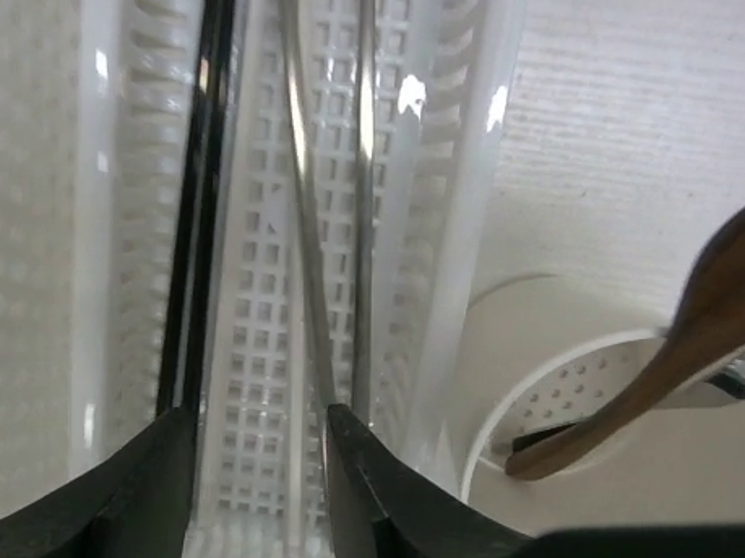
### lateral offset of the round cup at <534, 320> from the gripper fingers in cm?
6.9 cm right.

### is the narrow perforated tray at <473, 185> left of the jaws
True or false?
False.

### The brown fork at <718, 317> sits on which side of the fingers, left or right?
Right.

